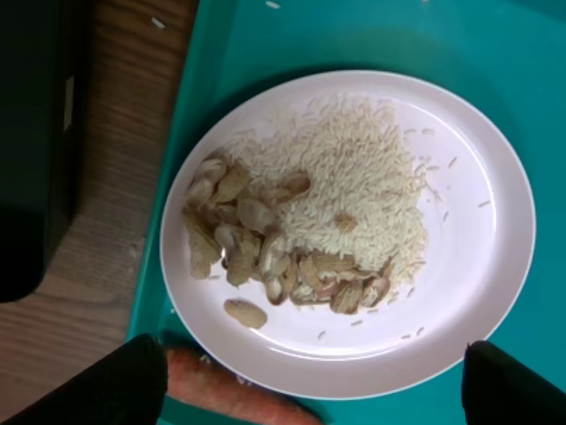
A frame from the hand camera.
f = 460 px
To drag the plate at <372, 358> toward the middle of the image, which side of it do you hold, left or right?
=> left
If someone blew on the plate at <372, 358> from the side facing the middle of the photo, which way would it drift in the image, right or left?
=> right
